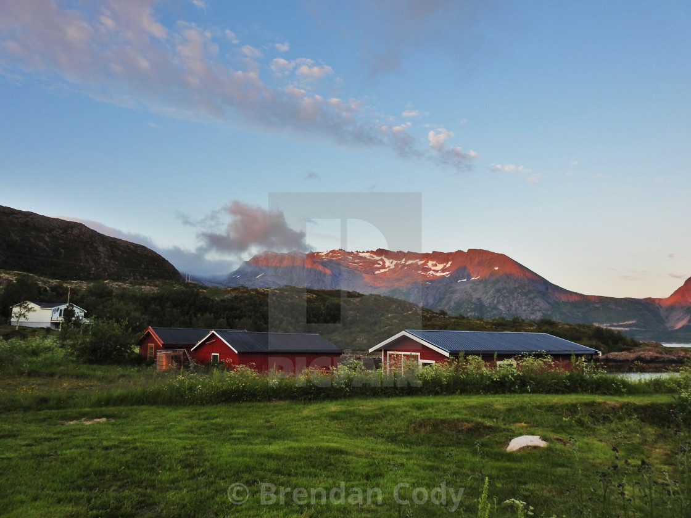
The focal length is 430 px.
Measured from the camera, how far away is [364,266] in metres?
27.0

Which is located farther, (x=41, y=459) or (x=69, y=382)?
(x=69, y=382)

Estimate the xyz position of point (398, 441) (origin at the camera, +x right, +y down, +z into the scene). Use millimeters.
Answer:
(1206, 4119, 9633)

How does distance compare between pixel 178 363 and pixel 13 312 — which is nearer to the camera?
pixel 178 363

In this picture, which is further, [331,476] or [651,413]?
[651,413]

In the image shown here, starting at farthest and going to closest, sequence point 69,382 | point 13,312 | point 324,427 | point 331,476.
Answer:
point 13,312
point 69,382
point 324,427
point 331,476

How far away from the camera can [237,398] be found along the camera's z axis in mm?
14164

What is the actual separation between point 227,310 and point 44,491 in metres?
62.6

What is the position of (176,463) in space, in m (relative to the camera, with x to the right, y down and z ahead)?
(-2.80, 3.39, 7.06)

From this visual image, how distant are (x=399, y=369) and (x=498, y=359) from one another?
234 inches

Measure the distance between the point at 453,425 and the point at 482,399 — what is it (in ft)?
12.2

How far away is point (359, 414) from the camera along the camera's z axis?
11891 millimetres

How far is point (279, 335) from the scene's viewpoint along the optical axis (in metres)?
30.5

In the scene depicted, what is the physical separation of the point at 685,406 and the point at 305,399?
11511 mm

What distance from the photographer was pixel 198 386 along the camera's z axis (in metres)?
14.5

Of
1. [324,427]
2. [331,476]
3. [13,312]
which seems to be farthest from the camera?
[13,312]

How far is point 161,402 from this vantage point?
13781mm

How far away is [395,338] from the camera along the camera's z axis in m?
23.5

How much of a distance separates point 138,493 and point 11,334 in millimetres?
42585

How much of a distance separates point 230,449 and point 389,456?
3004mm

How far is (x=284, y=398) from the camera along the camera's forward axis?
14.5 metres

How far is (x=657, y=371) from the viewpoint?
4144 centimetres

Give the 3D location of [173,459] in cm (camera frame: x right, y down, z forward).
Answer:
(-293, 341, 724)
